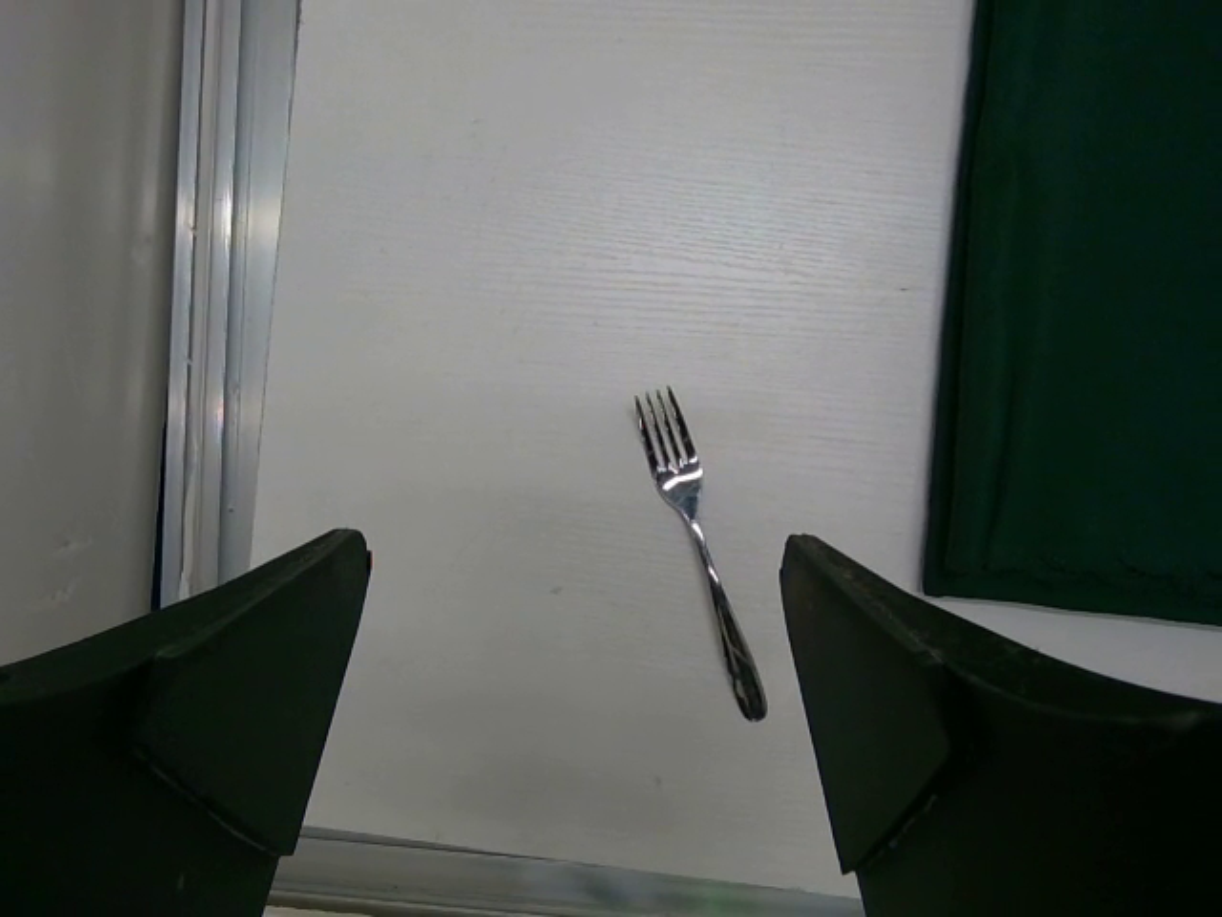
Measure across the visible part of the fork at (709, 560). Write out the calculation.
Physical size ≈ 16.2 cm
Edge pixels: (648, 393), (765, 710)
Size in pixels = √((765 - 648)² + (710 - 393)²) = 338 px
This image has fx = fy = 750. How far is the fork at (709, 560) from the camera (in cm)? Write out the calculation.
Depth = focal length · physical size / size in pixels = 750 · 16.2 / 338 = 35.9 cm
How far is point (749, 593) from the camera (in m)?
0.358
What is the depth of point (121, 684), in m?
0.076
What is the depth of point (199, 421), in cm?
40.2
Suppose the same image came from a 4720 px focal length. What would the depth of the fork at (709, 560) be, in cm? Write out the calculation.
Depth = focal length · physical size / size in pixels = 4720 · 16.2 / 338 = 226.2 cm
